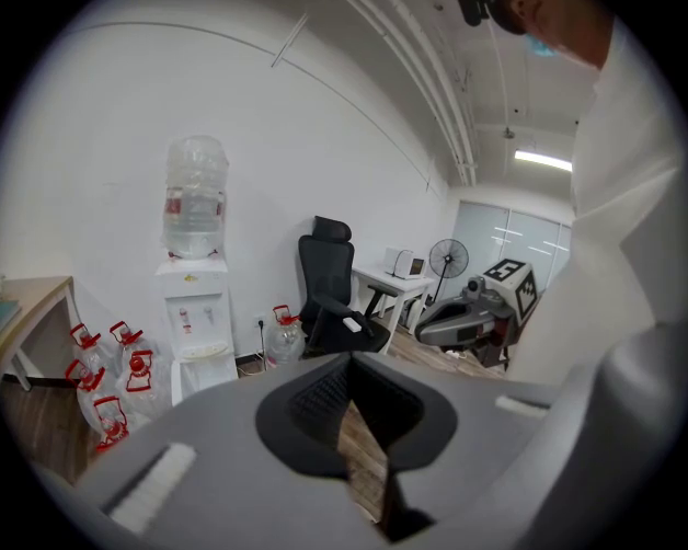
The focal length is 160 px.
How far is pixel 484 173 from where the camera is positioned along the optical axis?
8.727 ft

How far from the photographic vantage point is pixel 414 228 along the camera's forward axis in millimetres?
2362

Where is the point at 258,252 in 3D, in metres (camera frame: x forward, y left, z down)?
(0.954, 0.533, -0.140)

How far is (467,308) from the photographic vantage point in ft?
0.705

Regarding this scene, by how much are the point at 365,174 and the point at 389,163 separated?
459 mm

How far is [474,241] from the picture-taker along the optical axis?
307.0 centimetres

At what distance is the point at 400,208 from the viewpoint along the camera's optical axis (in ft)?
6.389

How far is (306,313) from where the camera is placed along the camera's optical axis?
1.083 meters

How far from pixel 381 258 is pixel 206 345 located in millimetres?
1795

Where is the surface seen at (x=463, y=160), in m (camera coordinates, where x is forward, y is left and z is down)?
(2.205, -2.134, -2.042)

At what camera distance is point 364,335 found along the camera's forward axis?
1077 mm

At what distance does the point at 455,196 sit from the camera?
126.58 inches

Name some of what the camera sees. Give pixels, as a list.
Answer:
- clear bottle [194, 209]

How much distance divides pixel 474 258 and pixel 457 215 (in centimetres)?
105.9

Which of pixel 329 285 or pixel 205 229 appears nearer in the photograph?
pixel 205 229

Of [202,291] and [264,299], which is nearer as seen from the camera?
[202,291]

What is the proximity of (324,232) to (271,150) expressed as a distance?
643mm

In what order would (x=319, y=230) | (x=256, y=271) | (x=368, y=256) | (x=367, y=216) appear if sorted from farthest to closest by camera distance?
1. (x=368, y=256)
2. (x=367, y=216)
3. (x=319, y=230)
4. (x=256, y=271)
